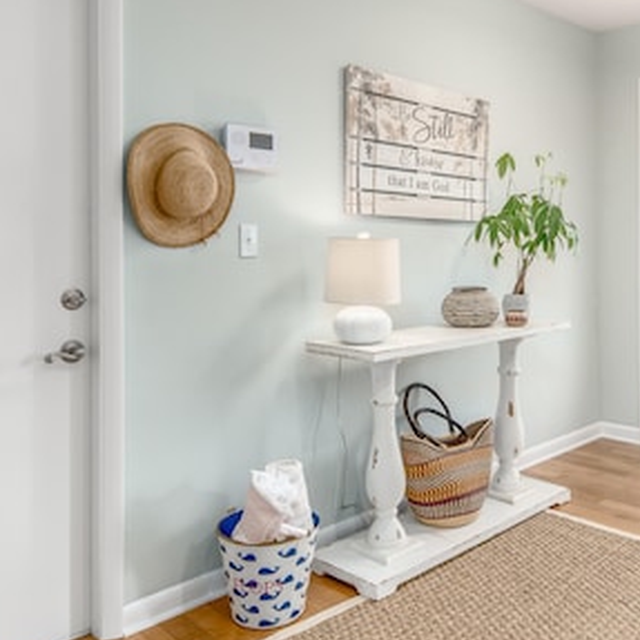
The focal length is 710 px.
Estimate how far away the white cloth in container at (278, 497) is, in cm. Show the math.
Edges: (274, 461), (274, 542)
Physical size ~ 24.8 cm
Size in the image = 542 - 461 = 81 px
Distance = focal length * physical size / size in the image = 710 * 24.8 / 81 = 217.4 cm
